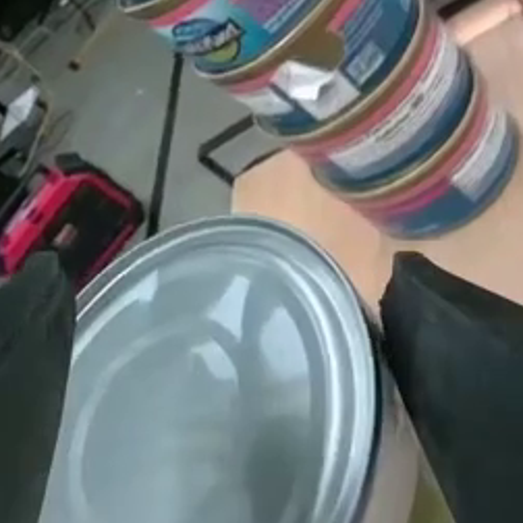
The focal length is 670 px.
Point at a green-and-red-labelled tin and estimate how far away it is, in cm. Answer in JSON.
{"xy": [441, 194], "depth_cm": 27.5}
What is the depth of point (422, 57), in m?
0.251
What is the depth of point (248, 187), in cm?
42.8
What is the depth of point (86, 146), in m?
3.395
